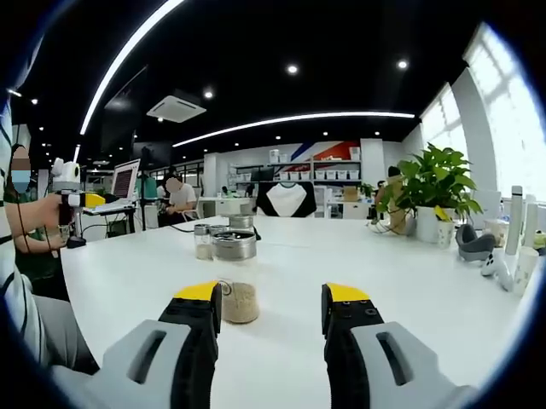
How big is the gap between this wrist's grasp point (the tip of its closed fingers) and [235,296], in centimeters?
10.2

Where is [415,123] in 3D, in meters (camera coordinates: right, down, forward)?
(3.502, -1.945, 2.964)

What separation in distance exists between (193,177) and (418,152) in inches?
255.55

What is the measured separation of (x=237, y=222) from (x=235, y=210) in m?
3.438

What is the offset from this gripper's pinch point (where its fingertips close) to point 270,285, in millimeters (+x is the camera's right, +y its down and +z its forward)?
(-12, 97, 182)

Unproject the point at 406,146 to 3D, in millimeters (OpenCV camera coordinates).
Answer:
(3766, -1618, 3771)

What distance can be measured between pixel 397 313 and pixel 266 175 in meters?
4.114

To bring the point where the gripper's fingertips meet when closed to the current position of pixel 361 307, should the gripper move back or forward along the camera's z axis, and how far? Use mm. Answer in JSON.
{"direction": "back", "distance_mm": 57}

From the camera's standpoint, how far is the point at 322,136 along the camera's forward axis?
16.772 ft

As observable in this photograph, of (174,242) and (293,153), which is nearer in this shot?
(174,242)

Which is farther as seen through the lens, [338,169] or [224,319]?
[338,169]

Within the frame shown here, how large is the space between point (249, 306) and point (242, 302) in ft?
0.043

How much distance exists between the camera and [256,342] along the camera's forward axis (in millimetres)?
164

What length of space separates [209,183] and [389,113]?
529.5 centimetres

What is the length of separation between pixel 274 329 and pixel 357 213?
2.753 m

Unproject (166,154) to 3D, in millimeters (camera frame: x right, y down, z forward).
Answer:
(-1341, -635, 1965)

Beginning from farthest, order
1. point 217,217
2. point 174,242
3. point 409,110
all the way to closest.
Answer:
point 409,110
point 217,217
point 174,242

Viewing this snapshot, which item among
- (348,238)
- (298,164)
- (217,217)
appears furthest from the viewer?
(298,164)

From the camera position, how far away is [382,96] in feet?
8.801

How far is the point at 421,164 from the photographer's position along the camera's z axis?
496 mm

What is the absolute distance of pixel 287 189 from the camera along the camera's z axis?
1.461m

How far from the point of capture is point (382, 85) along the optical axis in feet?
7.611

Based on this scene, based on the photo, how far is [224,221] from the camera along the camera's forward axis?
3.463 feet

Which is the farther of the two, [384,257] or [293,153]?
[293,153]

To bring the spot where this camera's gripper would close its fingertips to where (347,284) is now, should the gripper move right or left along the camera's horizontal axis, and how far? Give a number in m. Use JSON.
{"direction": "right", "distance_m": 0.133}

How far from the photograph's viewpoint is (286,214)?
1.371 metres

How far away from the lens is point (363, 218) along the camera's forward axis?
2.557 metres
